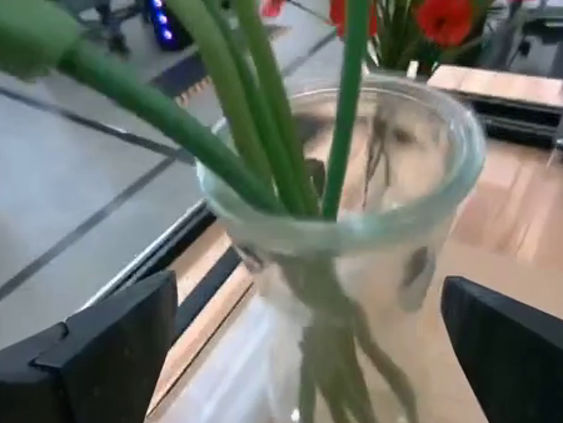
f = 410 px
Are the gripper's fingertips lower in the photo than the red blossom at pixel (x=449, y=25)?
yes
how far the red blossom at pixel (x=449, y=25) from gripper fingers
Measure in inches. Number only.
8.4
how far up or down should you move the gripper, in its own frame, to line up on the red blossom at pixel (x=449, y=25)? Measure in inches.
up 3.4
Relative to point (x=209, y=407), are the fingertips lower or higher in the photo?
higher
